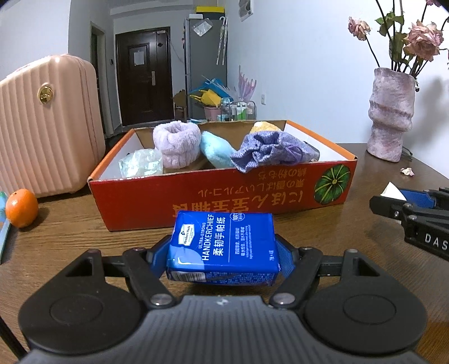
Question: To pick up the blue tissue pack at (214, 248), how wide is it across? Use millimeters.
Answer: Maybe 69 mm.

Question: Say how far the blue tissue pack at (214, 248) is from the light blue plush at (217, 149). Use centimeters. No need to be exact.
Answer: approx 20 cm

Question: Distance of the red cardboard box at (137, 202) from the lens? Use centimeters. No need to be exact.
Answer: It's about 21 cm away.

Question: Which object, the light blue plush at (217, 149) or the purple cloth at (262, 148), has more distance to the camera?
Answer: The light blue plush, I'd say.

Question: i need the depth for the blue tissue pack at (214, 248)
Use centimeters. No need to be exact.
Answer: Maybe 13 cm.

